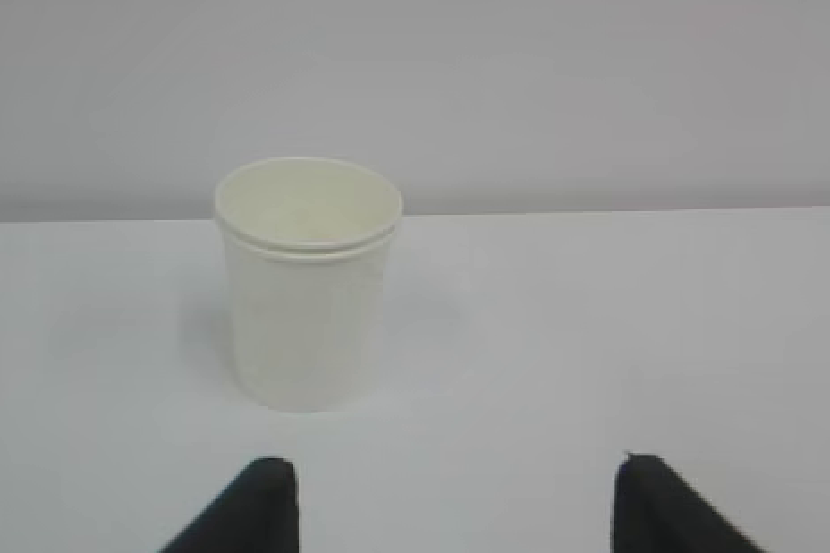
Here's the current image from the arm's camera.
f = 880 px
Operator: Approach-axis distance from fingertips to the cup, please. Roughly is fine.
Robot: 194 millimetres
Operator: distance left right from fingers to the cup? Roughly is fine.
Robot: left by 51 millimetres
